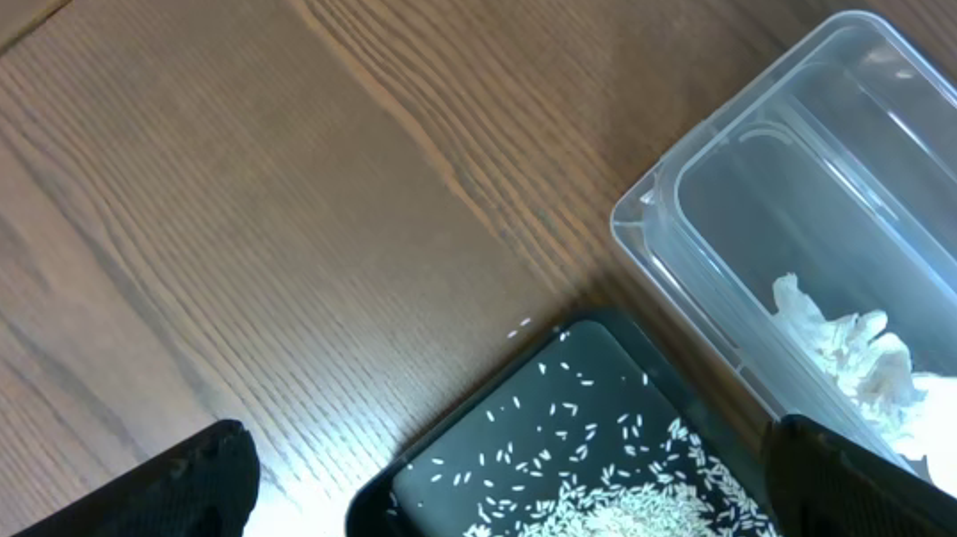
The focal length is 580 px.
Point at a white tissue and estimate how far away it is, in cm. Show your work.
Position in the image: (931, 411)
Edge pixels: (893, 446), (952, 378)
Size in the image = √((952 − 893)² + (446 − 378)²) = 90 px
Actual size ≈ 4.9 cm
Depth = focal length × actual size ÷ size in the image = 580 × 4.9 ÷ 90 = 31.6 cm
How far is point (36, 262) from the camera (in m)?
0.355
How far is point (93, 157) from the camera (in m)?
0.363
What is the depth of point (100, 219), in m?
0.358
